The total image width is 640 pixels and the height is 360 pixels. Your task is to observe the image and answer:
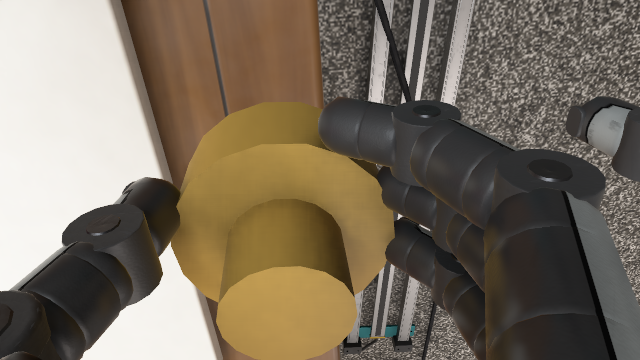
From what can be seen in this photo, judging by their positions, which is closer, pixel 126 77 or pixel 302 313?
pixel 302 313

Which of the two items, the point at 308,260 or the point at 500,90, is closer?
the point at 308,260

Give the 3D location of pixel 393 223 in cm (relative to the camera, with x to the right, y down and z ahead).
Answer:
(2.3, 1.4, 13.6)

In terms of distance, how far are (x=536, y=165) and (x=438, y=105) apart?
0.034 m

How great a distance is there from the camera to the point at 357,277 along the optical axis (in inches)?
5.77

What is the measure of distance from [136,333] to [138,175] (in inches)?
6.64

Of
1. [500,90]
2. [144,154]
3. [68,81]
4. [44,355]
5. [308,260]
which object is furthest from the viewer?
[500,90]

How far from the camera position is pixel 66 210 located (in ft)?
1.050

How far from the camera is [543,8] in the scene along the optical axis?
3.657 feet

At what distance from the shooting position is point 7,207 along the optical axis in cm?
31.6

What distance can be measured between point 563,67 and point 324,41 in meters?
0.666

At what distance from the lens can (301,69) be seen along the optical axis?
0.296 m

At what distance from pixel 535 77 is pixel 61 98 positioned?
1229 millimetres

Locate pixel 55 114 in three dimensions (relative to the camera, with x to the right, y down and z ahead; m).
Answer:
(-0.171, -0.042, 0.281)

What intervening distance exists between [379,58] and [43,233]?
3.064 feet

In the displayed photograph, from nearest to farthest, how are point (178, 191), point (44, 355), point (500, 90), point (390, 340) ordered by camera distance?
point (44, 355) → point (178, 191) → point (500, 90) → point (390, 340)

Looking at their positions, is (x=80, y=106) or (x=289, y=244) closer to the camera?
(x=289, y=244)

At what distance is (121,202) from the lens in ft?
0.387

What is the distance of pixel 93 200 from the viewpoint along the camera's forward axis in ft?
1.040

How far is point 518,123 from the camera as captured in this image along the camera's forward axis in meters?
1.282

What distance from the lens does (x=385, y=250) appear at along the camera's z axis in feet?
0.465

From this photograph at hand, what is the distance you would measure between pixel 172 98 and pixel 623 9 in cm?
127.4

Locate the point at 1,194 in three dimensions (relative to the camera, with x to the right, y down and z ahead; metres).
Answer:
(-0.227, 0.010, 0.310)
